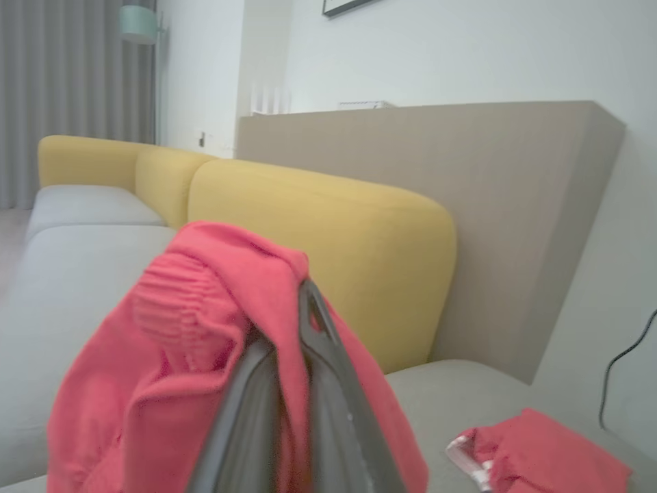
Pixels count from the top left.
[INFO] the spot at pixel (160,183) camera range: 5.8 feet.
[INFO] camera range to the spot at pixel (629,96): 2.6 feet.
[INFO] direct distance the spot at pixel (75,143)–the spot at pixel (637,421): 10.1 feet.
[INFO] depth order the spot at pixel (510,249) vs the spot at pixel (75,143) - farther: The spot at pixel (75,143).
